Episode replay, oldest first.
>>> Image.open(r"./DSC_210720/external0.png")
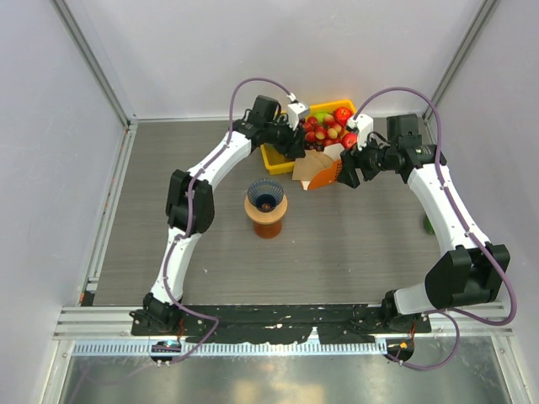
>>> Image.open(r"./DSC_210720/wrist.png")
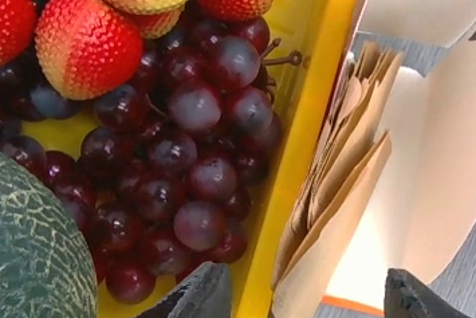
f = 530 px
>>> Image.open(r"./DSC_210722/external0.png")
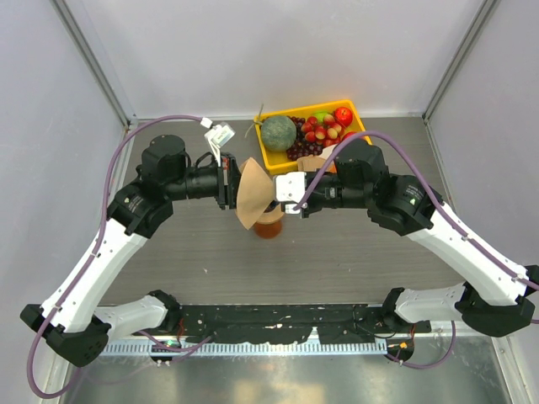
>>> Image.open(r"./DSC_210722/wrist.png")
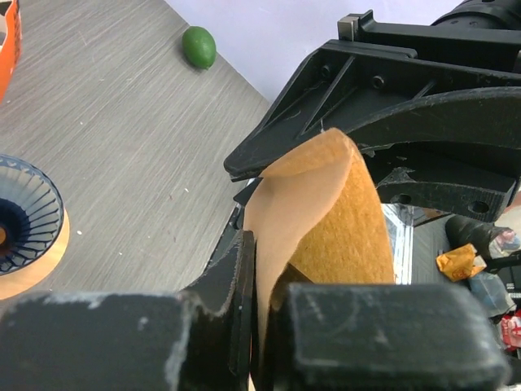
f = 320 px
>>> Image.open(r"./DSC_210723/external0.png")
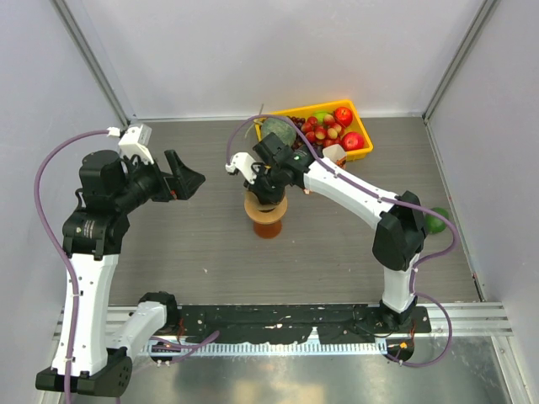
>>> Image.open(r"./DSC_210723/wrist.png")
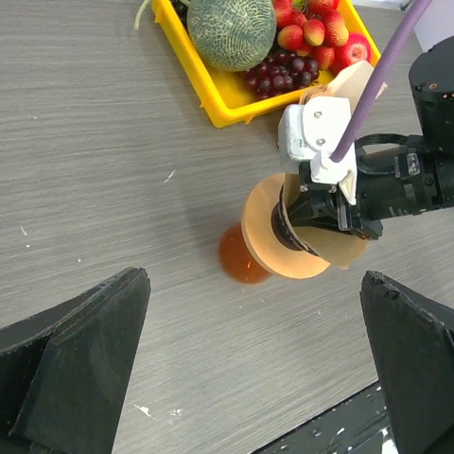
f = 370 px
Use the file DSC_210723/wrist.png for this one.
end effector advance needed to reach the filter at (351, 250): 13.7 cm
